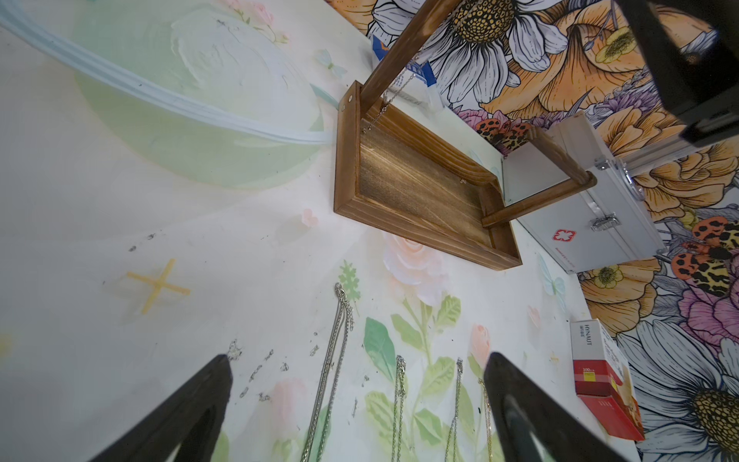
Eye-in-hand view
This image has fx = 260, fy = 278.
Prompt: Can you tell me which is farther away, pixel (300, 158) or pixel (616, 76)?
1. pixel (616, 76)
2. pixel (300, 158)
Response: 1.

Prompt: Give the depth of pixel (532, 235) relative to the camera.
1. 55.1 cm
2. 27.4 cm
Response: 1.

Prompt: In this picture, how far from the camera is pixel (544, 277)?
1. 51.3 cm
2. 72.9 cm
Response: 1.

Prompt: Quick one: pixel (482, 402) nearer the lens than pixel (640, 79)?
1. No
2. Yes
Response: 2.

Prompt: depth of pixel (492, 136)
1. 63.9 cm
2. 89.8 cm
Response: 1.

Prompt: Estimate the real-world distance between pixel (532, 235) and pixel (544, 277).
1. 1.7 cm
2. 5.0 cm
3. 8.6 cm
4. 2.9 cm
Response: 3.

